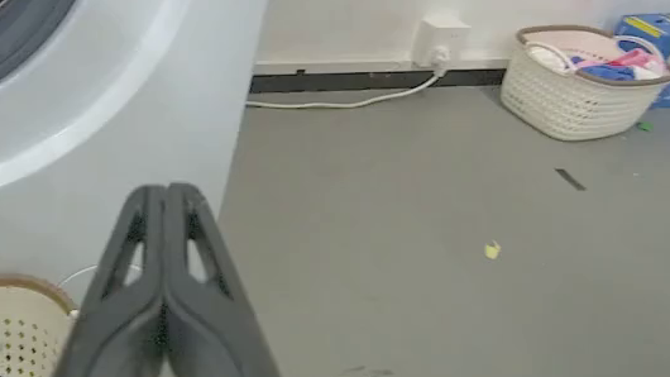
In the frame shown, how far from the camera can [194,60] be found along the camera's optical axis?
47.8cm

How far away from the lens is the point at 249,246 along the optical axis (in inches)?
34.01

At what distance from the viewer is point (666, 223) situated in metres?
1.23

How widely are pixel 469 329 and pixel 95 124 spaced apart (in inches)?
23.56

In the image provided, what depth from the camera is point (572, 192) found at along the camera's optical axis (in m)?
1.23

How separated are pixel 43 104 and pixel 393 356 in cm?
53.4

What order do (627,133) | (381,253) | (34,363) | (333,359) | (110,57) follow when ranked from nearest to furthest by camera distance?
(110,57) < (34,363) < (333,359) < (381,253) < (627,133)

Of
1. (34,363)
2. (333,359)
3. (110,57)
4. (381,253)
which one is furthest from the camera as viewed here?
(381,253)

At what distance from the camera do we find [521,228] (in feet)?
3.60

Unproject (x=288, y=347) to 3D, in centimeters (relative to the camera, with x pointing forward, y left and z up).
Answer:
(75.2, 5.6, -19.3)

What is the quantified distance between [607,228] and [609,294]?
0.18m

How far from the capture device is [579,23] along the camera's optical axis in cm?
148.4

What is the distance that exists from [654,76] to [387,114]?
1.723 ft

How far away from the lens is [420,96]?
1.37 m

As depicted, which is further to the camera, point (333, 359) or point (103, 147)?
point (333, 359)

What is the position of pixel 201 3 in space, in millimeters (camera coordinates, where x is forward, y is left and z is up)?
(453, 98, 139)

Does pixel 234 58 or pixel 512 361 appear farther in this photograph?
pixel 512 361

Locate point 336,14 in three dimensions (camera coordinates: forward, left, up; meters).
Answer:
(1.177, 0.000, 0.322)

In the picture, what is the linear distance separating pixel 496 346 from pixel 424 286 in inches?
4.71

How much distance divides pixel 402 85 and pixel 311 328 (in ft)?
2.31

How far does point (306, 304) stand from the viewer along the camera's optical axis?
816 millimetres

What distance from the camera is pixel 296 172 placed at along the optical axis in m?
1.03
